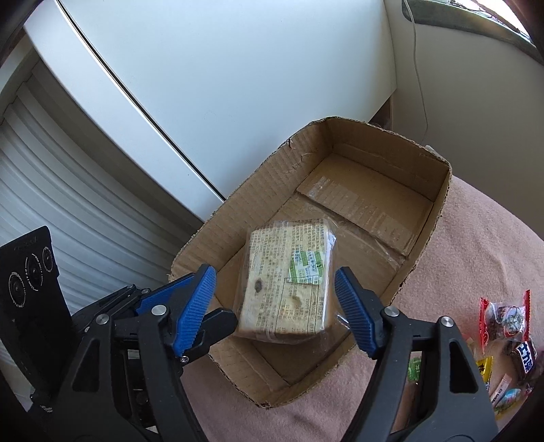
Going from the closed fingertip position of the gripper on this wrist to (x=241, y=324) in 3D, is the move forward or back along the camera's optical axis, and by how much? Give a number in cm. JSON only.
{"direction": "forward", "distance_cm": 3.3}

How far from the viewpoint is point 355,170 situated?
0.790 ft

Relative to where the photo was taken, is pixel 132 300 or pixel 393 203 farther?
pixel 393 203

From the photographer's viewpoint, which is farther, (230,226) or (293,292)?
(230,226)

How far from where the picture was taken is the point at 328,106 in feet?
1.098

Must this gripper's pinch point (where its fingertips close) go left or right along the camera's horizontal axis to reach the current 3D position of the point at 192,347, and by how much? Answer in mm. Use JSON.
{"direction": "left", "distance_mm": 40}

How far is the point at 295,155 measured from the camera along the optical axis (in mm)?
239

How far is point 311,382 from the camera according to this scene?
10.7 cm

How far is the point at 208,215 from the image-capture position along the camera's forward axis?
10.47 inches

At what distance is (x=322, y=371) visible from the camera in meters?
0.111

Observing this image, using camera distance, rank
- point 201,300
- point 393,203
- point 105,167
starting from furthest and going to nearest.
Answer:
point 105,167, point 393,203, point 201,300

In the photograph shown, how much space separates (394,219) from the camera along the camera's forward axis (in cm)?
19.1

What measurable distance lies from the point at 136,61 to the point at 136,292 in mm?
205

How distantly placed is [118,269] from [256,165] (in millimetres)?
349

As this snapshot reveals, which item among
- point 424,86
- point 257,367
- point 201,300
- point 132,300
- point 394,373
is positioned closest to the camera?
point 394,373

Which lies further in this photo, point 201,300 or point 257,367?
point 257,367

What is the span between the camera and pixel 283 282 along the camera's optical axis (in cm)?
17.0

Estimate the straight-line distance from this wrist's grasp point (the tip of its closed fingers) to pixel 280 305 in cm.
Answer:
4.9

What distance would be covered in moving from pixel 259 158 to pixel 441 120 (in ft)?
1.860

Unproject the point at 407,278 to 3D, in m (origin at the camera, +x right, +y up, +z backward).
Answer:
(0.088, -0.042, -0.112)

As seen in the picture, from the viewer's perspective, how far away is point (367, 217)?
20.4 cm

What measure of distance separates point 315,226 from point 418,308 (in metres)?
0.128

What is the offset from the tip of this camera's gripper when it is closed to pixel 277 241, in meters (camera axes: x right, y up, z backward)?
(0.003, 0.011, -0.064)

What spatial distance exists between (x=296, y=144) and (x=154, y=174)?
162 mm

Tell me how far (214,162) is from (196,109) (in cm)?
7.1

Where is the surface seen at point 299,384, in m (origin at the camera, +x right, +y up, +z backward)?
(0.022, -0.143, -0.132)

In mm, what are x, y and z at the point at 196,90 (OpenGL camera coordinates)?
(-81, 130, -181)
